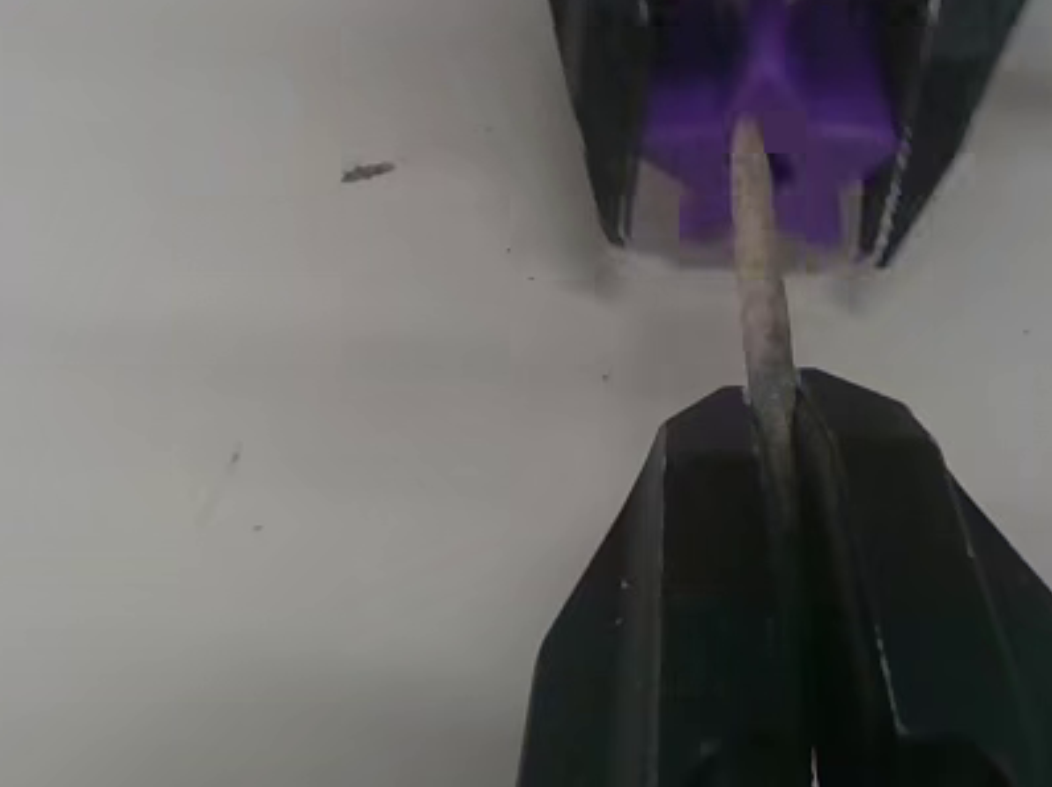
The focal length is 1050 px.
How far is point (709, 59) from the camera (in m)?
0.12
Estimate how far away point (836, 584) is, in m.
0.07
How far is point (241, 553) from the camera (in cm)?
12.2
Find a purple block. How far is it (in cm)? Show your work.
Pixel: (770, 46)
Edges: (653, 80), (883, 89)
Size in the image = √((883 - 653)² + (89 - 80)²) = 230 px
Real size ≈ 2.7 cm
Distance = focal length · real size / size in the image = 1050 · 2.7 / 230 = 12.3 cm
